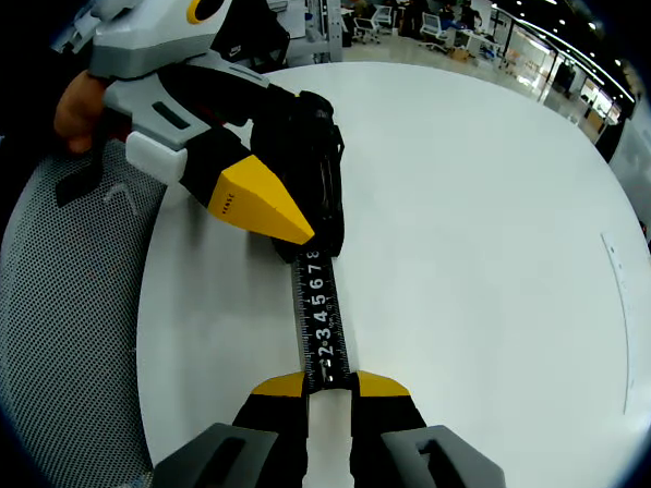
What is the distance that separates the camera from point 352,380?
0.096 m

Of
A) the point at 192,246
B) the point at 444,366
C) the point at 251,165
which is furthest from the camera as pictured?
the point at 192,246

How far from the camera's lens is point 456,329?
0.128m

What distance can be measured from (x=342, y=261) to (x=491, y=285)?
4.52 inches

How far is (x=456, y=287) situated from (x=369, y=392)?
10.2 cm

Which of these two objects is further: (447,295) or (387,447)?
(447,295)

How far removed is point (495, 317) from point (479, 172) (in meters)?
0.144

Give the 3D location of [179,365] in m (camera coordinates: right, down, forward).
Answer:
(-0.107, 0.086, 0.126)

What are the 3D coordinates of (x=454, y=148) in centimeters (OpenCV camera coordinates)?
(13.6, -10.5, 20.5)

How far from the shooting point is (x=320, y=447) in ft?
0.327

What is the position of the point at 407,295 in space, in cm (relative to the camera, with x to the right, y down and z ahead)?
(5.3, 3.3, 14.1)

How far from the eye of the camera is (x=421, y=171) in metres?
0.190

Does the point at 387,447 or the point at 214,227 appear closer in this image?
the point at 387,447

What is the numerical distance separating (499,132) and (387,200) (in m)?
0.238

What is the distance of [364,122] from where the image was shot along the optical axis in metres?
0.226

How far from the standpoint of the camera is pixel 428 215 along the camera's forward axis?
0.552 ft

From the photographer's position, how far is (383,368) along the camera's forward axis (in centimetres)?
12.2

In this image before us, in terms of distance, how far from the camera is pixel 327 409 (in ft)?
0.368

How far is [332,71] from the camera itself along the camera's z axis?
0.331m

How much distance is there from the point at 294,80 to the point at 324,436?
46.0cm

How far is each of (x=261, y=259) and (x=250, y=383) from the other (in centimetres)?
8.6

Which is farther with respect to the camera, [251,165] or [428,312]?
[428,312]

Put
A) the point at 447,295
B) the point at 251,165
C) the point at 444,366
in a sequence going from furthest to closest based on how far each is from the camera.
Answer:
the point at 447,295, the point at 444,366, the point at 251,165
